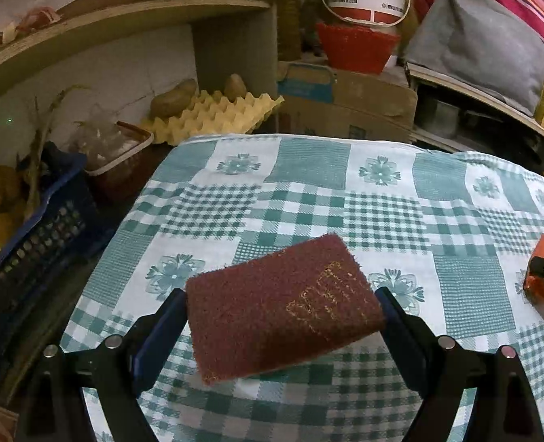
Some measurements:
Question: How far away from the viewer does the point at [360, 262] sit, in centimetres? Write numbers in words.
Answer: seventeen centimetres

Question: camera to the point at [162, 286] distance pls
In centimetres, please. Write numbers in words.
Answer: seventeen centimetres

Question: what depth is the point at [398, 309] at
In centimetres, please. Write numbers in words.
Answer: nine centimetres

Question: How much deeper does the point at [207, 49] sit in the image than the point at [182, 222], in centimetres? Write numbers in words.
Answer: thirty-six centimetres

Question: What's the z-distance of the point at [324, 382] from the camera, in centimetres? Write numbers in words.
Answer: twelve centimetres

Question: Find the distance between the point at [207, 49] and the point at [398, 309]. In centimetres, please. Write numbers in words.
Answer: seventy-five centimetres

